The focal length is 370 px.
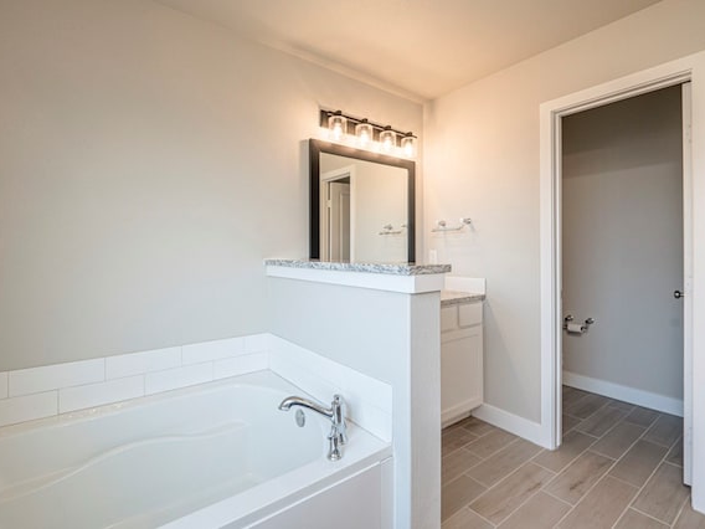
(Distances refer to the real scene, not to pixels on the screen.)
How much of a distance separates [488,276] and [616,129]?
68.5 inches

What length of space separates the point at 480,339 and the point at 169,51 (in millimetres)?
2584

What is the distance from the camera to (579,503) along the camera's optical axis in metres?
1.81

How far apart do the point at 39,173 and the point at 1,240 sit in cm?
31

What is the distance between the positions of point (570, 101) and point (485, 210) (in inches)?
31.6

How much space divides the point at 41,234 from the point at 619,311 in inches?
154

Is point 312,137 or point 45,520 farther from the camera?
point 312,137

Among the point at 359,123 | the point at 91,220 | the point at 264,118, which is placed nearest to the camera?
the point at 91,220

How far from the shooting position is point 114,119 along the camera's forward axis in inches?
65.9

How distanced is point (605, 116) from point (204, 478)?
12.7ft

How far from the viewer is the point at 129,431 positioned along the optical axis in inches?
63.9

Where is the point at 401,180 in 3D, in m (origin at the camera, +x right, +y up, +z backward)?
(0.38, 0.65, -2.85)

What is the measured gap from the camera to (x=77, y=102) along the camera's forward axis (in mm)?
1585

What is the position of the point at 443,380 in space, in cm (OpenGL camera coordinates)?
(59, -75, -238)

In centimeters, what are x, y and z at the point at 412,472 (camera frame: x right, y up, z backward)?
(21, -75, -132)

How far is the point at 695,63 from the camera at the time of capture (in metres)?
1.75

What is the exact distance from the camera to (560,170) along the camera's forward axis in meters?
2.29

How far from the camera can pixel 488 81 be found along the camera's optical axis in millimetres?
2616

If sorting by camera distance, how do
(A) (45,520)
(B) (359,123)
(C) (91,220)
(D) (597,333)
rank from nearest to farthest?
(A) (45,520)
(C) (91,220)
(B) (359,123)
(D) (597,333)

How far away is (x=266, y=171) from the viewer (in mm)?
2160

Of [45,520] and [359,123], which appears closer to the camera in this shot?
[45,520]

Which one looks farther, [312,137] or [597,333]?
[597,333]

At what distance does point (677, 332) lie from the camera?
9.22 feet
